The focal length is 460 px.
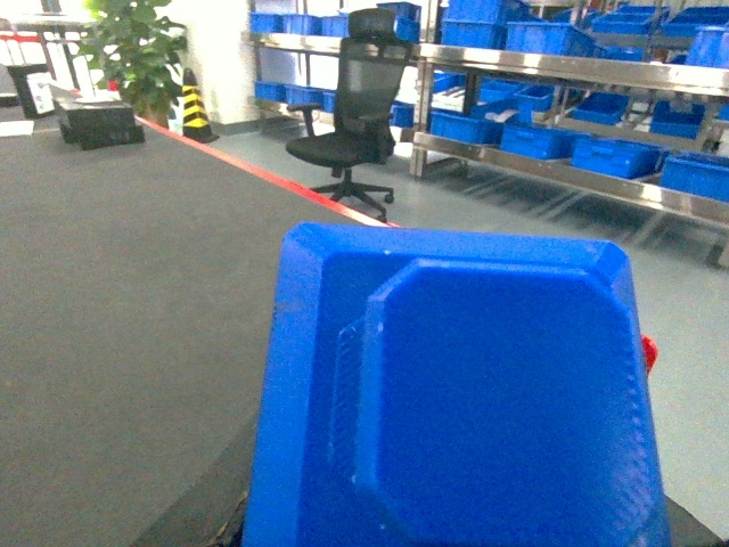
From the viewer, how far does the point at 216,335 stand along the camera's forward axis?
463mm

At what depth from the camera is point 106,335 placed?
45.6 centimetres

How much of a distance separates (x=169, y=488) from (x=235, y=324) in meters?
0.195

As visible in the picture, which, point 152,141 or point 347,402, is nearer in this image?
point 347,402

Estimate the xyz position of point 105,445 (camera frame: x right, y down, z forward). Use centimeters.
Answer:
(-20.1, 11.9, 34.0)

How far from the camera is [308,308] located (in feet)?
0.218

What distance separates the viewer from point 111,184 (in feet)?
2.786

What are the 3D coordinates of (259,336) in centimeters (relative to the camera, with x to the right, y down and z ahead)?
(-11.7, 5.2, 46.4)

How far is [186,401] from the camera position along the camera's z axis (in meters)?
0.381

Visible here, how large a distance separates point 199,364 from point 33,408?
0.421ft

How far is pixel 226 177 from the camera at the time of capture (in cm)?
90.4

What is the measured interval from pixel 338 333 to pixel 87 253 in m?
0.665

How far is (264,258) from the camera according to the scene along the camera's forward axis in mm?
616

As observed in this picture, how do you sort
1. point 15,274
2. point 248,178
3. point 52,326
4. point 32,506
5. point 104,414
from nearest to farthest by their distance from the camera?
point 32,506 → point 104,414 → point 52,326 → point 15,274 → point 248,178

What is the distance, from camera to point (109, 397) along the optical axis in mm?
383

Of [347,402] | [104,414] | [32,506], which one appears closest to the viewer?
[347,402]

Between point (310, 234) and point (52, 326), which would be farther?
point (52, 326)

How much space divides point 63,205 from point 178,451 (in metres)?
0.610

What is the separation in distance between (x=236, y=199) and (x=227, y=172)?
0.154 m

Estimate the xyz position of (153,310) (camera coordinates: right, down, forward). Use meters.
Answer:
(-0.240, 0.028, 0.496)

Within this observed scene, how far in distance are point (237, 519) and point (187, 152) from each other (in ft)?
3.609

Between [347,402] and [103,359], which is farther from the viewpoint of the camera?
[103,359]

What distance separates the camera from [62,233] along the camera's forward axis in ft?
2.170
